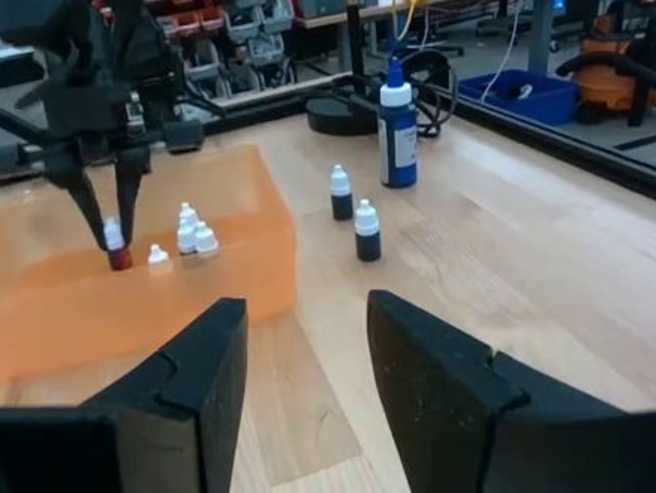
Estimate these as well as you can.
Physically, the taller blue-and-white bottle is about 11.6 centimetres in length.
The physical width of the taller blue-and-white bottle comes out to 3.3 centimetres.
The 3D distance between the taller blue-and-white bottle @ (397, 111) and the white cap @ (367, 221) comes to 12.8 centimetres.
Comparing the white cap @ (367, 221) and the taller blue-and-white bottle, the more distant object is the taller blue-and-white bottle.
